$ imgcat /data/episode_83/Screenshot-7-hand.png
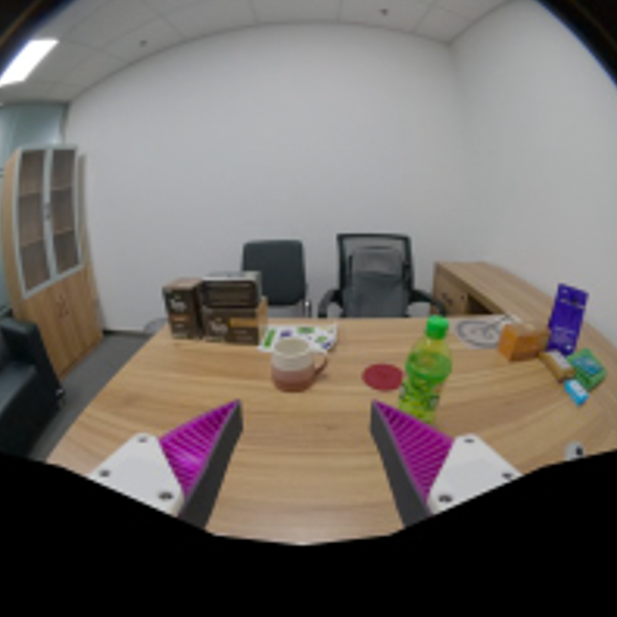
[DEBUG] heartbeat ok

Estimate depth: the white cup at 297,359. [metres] The depth is 0.48 meters.
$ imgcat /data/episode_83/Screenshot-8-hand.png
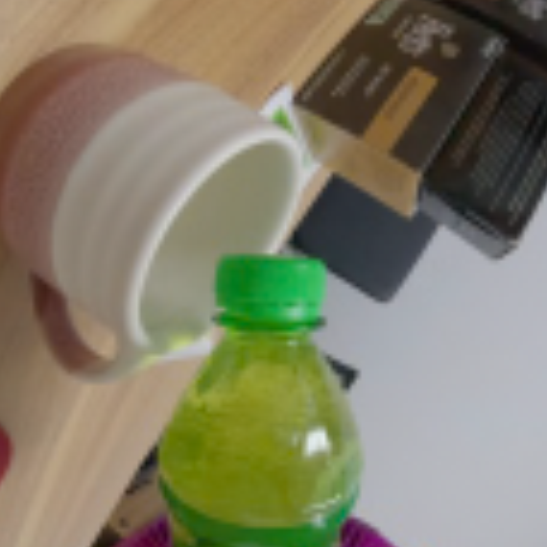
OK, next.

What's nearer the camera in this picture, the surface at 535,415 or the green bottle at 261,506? the green bottle at 261,506
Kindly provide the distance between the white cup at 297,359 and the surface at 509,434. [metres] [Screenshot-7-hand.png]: The distance is about 0.42 meters.
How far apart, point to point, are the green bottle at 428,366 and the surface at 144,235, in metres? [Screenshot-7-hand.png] It's about 2.15 meters.
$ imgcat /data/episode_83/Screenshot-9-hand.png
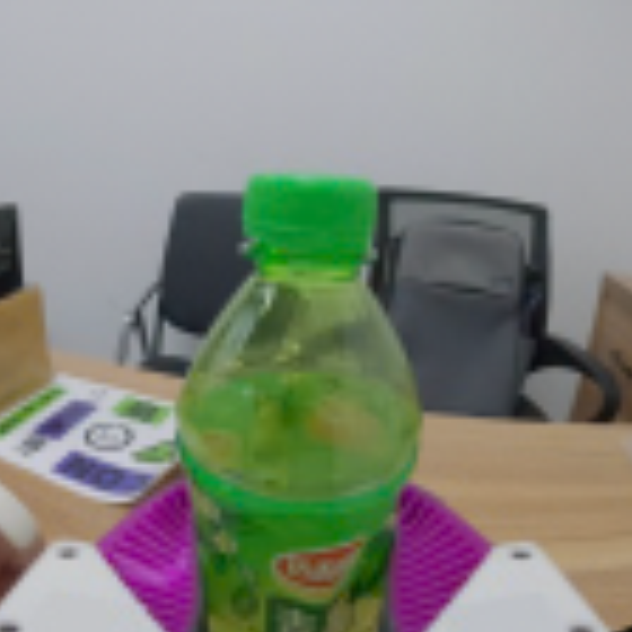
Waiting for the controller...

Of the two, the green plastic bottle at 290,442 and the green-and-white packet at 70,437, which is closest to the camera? The green plastic bottle is nearer.
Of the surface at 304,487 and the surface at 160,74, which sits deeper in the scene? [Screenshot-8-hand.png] The surface at 160,74 sits farther back.
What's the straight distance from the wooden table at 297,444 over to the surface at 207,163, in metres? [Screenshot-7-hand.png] 1.84 meters or so.
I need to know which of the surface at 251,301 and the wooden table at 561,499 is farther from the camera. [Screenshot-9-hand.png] The farther one is the wooden table at 561,499.
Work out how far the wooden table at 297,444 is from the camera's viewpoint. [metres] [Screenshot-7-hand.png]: That's 0.38 meters.
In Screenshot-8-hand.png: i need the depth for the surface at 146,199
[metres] I'd say 0.08 meters.
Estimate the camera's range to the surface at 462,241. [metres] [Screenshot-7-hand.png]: Looks like 1.74 meters.
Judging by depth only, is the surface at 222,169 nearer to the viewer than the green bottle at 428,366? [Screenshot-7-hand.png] No
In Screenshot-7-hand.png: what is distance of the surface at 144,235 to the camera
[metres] About 1.80 meters from the camera.
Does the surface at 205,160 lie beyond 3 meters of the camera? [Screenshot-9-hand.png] No
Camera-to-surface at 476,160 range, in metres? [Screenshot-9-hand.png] I'd say 1.36 meters.
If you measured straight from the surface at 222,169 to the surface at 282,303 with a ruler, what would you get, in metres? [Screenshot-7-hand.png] Approximately 1.01 meters.
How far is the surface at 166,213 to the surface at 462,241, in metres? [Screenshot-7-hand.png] It comes to 2.21 meters.
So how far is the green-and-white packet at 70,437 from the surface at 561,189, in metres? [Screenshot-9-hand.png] Best guess: 1.45 meters.
